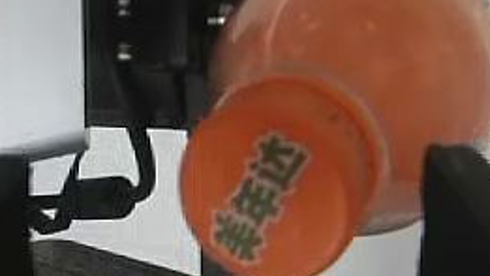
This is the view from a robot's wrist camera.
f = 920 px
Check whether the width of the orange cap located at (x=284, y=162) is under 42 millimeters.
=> yes
